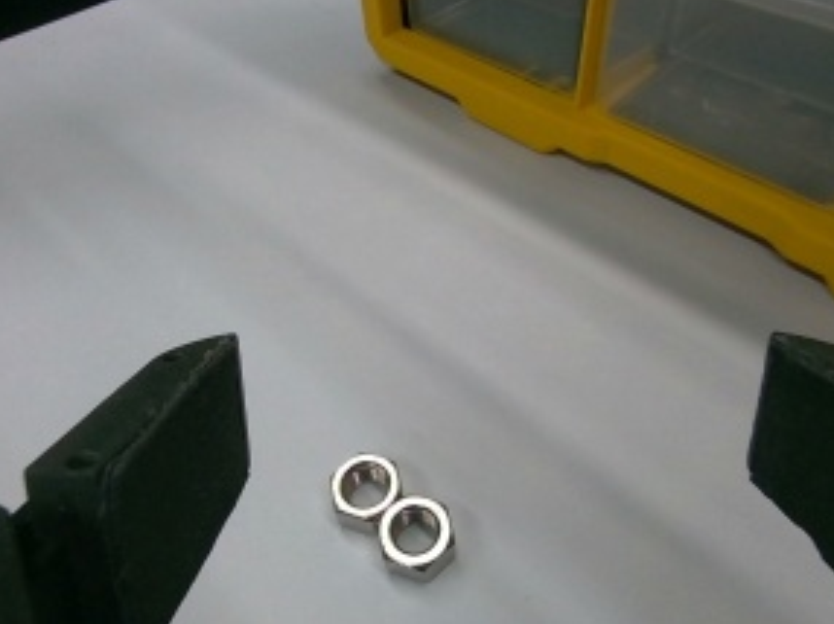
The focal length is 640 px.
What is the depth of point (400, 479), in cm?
19.3
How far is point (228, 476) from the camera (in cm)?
9.0
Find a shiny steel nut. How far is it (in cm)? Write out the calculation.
Pixel: (418, 567)
Edges: (417, 497), (417, 578)
Apparent size = 578 - 497 = 81 px
Actual size ≈ 2.2 cm
Distance from the camera = focal length * actual size / apparent size = 640 * 2.2 / 81 = 17.4 cm
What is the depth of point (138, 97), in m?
0.355
